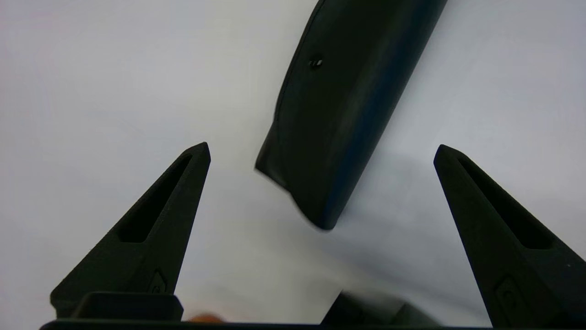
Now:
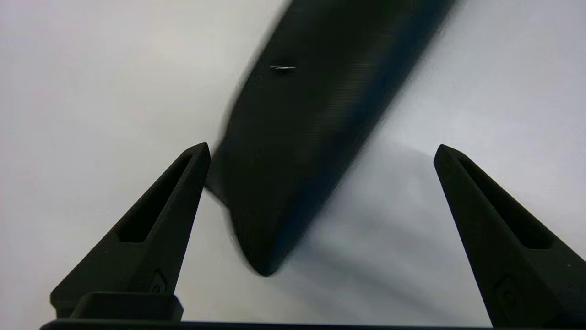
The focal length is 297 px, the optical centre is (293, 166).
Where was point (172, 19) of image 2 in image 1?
[211, 47]
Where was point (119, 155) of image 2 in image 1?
hidden
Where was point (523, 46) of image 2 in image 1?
[518, 17]
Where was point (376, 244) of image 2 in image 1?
[412, 207]
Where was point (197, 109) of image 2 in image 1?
[242, 118]
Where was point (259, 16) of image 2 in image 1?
[284, 32]
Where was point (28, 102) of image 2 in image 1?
[103, 134]
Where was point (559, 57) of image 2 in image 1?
[552, 22]
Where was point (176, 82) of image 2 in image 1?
[221, 98]
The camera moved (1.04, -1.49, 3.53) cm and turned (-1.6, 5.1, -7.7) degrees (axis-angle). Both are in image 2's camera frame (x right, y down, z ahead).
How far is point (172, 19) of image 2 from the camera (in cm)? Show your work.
Same point in image 1: (211, 47)
Lens distortion: small
Without the rotation = (211, 47) rotated by (1.6, -5.1, 7.7) degrees = (199, 22)
Parallax in x = 199 - 172 = 27 px
Pixels from centre = 199 - 293 = -94 px
Depth = (focal length * move right - pixels from centre * move ahead) / parallax = (297 * 1.04 - (-94) * 3.53) / 27 = (308.88 - (-331.82)) / 27 = 640.7 / 27 = 23.7 cm
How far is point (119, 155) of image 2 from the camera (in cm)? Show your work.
Same point in image 1: hidden, so can't triangulate
Depth by eye: about 23.2 cm
